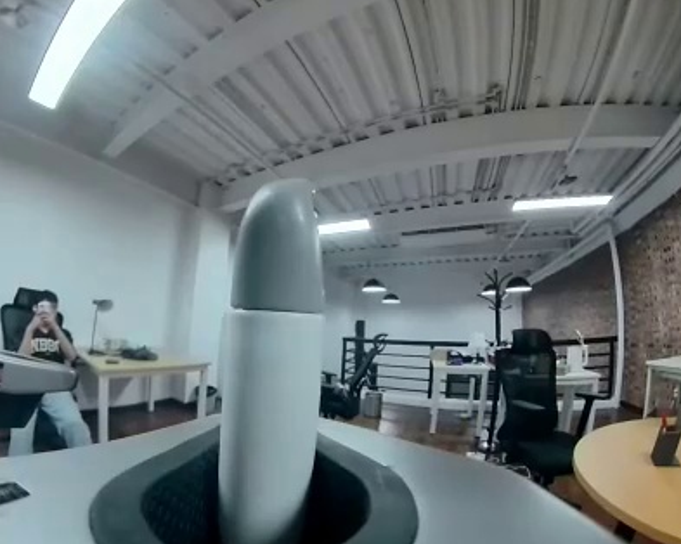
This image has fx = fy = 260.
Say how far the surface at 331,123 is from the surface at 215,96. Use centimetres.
Best guess: 124.8 centimetres.
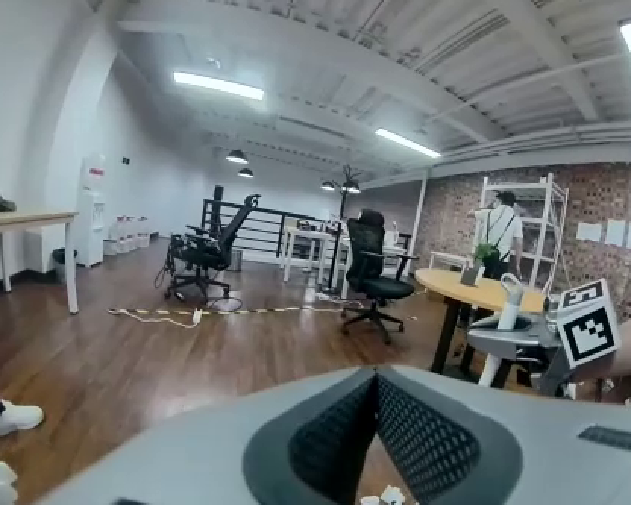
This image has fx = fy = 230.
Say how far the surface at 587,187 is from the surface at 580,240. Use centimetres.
Best guess: 83.1 centimetres.
